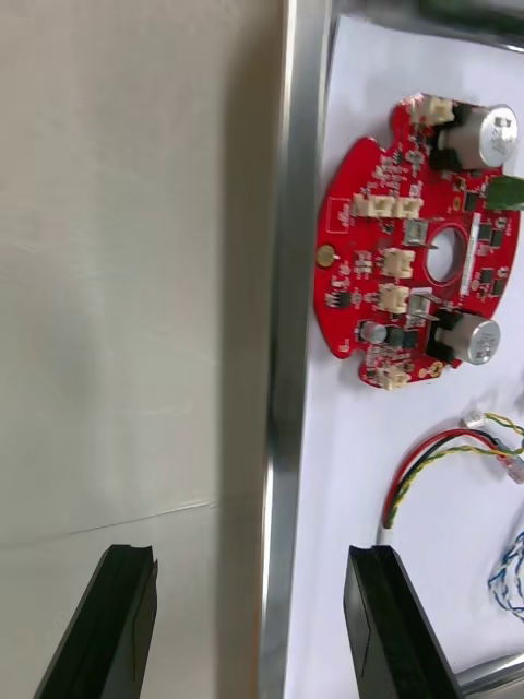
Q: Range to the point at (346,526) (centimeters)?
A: about 18 cm
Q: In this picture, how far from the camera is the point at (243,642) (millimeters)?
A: about 186 mm
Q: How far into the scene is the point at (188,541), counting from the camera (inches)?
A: about 6 in
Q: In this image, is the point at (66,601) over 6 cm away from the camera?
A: yes
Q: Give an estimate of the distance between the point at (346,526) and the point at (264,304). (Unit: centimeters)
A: about 11 cm
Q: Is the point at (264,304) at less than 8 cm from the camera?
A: no
